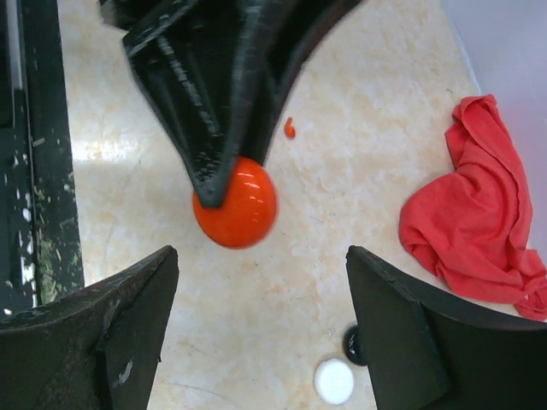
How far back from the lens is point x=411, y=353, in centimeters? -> 8.5cm
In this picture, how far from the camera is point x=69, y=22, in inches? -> 16.2in
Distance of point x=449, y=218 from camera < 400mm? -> No
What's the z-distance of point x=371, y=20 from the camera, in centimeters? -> 60.5cm
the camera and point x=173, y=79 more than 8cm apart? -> Yes
